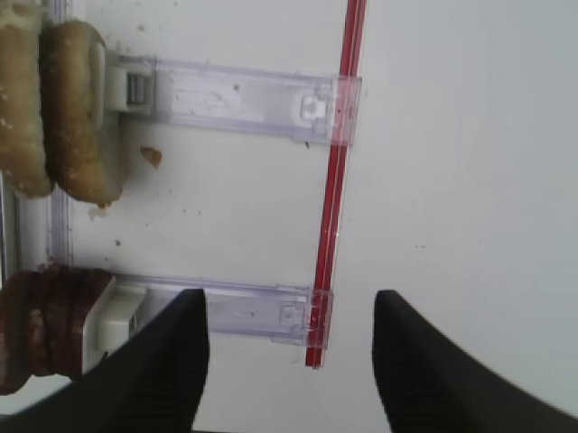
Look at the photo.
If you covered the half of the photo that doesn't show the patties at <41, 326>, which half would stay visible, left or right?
left
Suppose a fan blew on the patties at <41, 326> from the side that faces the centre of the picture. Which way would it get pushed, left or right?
left
